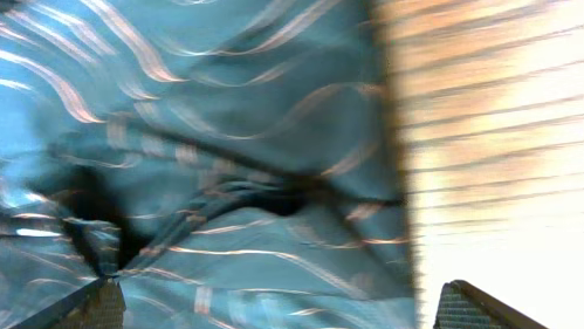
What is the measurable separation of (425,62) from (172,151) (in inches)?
4.33

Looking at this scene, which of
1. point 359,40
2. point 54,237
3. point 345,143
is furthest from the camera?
point 54,237

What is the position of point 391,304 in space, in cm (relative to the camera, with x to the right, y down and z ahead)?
(4.9, 6.9, 18.9)

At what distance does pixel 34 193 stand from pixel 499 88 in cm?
21.3

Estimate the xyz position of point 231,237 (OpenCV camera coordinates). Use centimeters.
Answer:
(-2.9, 3.4, 17.9)

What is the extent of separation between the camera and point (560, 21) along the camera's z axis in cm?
11.6

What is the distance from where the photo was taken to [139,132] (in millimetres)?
167

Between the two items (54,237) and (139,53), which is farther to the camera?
(54,237)

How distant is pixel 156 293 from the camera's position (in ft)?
0.70

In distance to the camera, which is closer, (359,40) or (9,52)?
(359,40)

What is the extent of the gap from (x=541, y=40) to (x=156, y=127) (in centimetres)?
14.6

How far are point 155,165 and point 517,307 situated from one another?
0.18 meters

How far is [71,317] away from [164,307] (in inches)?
6.31

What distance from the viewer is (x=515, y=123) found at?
134mm

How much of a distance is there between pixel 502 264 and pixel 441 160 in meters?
0.06

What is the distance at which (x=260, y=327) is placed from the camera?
210mm

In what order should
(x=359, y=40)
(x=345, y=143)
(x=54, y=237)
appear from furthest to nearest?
(x=54, y=237), (x=345, y=143), (x=359, y=40)

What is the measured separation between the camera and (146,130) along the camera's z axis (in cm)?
16.6

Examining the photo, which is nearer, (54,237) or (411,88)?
(411,88)

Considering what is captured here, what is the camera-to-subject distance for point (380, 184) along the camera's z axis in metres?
0.16

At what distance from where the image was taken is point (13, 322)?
261mm

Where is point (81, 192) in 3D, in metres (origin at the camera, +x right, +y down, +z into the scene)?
(-0.106, 0.014, 0.187)

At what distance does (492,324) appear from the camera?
7.4 cm
